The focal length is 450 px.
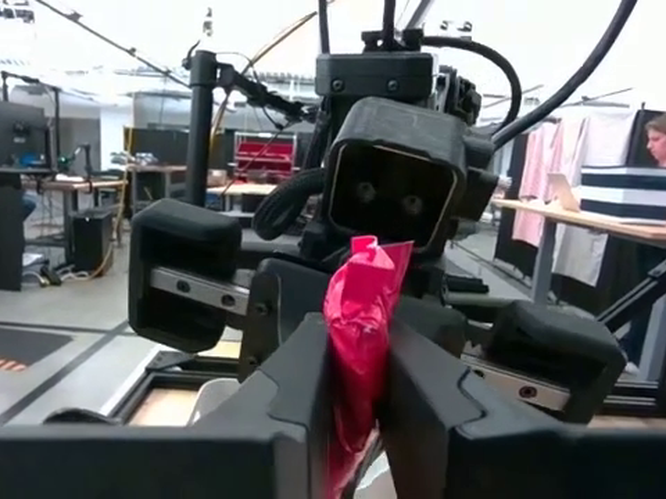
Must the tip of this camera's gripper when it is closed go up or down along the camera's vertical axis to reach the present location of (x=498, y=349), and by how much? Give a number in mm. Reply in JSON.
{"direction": "down", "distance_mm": 19}

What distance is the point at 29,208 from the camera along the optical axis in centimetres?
365.5

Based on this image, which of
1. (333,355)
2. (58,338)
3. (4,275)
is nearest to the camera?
(333,355)

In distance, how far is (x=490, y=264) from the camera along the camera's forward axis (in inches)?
186.76

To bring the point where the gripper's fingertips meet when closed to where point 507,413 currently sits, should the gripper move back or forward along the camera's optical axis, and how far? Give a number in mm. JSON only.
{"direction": "back", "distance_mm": 48}

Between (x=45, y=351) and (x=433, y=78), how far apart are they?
9.518 ft

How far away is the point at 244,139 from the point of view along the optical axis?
4.628 m

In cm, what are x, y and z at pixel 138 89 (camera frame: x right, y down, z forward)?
(-200.6, -164.7, 451.0)

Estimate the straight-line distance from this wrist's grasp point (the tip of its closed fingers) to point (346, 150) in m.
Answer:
0.078

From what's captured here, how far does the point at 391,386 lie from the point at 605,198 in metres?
2.485

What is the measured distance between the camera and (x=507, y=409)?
6.3 cm

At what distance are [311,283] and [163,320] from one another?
0.079 metres

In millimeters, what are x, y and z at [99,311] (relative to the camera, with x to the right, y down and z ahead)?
(-1706, 450, 3174)

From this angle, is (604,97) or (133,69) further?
(133,69)

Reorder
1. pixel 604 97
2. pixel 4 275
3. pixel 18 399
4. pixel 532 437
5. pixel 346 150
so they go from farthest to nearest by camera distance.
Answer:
1. pixel 604 97
2. pixel 4 275
3. pixel 18 399
4. pixel 346 150
5. pixel 532 437

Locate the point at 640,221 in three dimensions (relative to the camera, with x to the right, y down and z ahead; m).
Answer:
(1.383, -0.128, 2.088)

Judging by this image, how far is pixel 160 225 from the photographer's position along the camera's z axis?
0.168 metres

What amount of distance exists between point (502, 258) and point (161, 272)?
487.9 cm

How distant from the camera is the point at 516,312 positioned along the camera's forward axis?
166 millimetres

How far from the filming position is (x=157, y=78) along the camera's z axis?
453.1cm

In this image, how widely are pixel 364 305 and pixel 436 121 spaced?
0.345ft

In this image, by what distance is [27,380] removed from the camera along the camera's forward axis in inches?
84.73

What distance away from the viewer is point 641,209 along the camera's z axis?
6.828ft

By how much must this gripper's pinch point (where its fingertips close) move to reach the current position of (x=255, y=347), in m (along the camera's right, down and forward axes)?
(-0.033, 0.017, 0.057)

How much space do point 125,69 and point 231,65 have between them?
4.182 metres

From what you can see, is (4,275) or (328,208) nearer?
(328,208)

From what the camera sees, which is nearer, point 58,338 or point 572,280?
point 58,338
